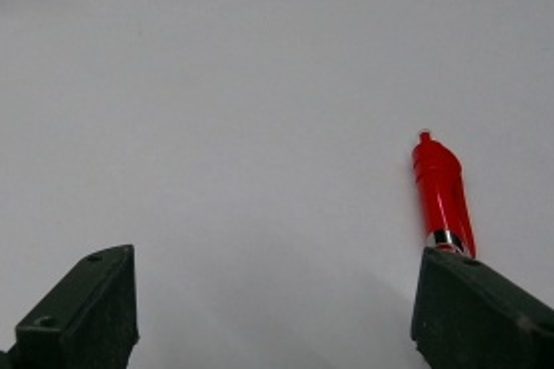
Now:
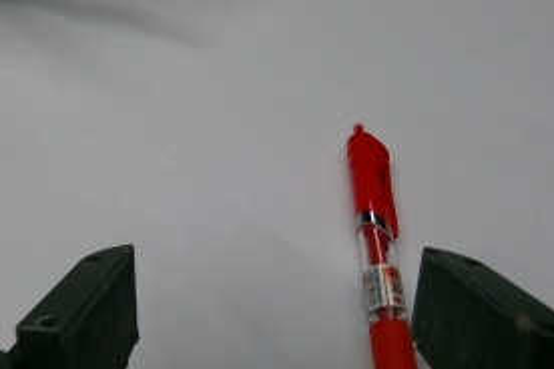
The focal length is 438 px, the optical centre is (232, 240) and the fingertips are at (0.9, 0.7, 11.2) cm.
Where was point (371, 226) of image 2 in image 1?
[447, 246]
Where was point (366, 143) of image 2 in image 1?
[435, 153]
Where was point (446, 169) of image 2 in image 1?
[524, 184]
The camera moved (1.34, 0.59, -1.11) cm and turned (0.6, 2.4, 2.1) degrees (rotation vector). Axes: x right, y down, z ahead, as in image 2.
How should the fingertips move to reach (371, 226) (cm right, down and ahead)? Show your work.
Same point in image 1: (447, 246)
Lens distortion: small
Corrected for the turn = (447, 246) rotated by (-0.6, -2.4, -2.1) degrees = (425, 243)
Shift in x = 425 - 371 = 54 px
Pixels from centre = 425 - 232 = 193 px
Depth = (focal length * move right - pixels from centre * move ahead) / shift = (438 * 1.34 - 193 * (-1.11)) / 54 = (586.92 - (-214.23)) / 54 = 801.15 / 54 = 14.8 cm
Right of the camera = (x - centre x) * depth / focal length = (371 - 232) * 14.8 / 438 = 4.7 cm
Down from the camera = (y - centre y) * depth / focal length = (226 - 240) * 14.8 / 438 = -0.5 cm
Offset = (right, down, depth) - fingertips = (4.7, -0.5, 14.8) - (0.9, 0.7, 11.2) = (3.8, -1.2, 3.6) cm
Between the fingers? no
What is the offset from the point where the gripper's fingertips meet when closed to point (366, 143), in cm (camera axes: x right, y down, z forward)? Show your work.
Same point in image 1: (435, 153)
Lens distortion: small
Corrected for the turn = (435, 153) rotated by (-0.6, -2.4, -2.1) degrees = (410, 152)
Shift in x = 410 - 366 = 44 px
Pixels from centre = 410 - 232 = 178 px
Depth = (focal length * move right - pixels from centre * move ahead) / shift = (438 * 1.34 - 178 * (-1.11)) / 44 = (586.92 - (-197.58)) / 44 = 784.5 / 44 = 17.8 cm
Right of the camera = (x - centre x) * depth / focal length = (366 - 232) * 17.8 / 438 = 5.4 cm
Down from the camera = (y - centre y) * depth / focal length = (143 - 240) * 17.8 / 438 = -3.9 cm
Offset = (right, down, depth) - fingertips = (5.4, -3.9, 17.8) - (0.9, 0.7, 11.2) = (4.5, -4.6, 6.6) cm
Between the fingers? no
